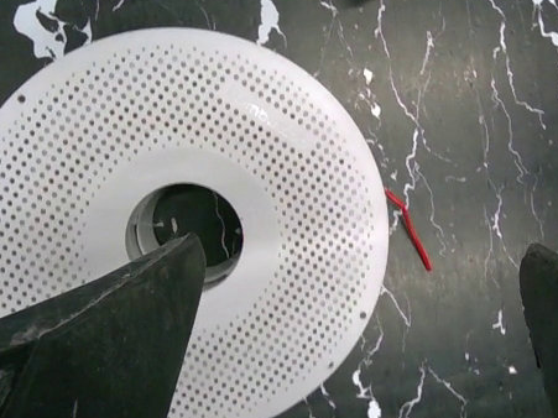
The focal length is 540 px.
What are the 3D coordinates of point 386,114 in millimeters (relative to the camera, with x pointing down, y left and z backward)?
(-59, -67, -326)

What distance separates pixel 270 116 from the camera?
260 mm

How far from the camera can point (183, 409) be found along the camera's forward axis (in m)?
0.275

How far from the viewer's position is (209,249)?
1.093 ft

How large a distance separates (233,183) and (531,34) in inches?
8.57

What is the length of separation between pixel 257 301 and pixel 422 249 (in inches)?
4.76

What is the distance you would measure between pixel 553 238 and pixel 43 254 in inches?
11.75

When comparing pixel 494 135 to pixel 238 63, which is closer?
pixel 238 63

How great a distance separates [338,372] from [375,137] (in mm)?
151

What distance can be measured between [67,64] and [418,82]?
0.639 ft

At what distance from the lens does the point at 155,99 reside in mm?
258

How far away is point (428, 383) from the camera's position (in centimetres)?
34.6

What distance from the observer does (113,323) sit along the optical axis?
0.342 ft

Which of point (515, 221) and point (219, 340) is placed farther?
point (515, 221)

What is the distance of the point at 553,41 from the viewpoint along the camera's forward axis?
32.2 centimetres

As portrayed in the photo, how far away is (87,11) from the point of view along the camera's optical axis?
0.318 metres

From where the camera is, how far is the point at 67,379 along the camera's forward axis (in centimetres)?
9.0

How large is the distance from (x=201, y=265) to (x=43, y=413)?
75 millimetres

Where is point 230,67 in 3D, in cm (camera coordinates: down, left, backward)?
(-6.7, 2.2, -25.7)

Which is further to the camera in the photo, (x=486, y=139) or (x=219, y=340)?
(x=486, y=139)

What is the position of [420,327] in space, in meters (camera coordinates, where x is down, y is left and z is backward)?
(0.077, -0.092, -0.341)
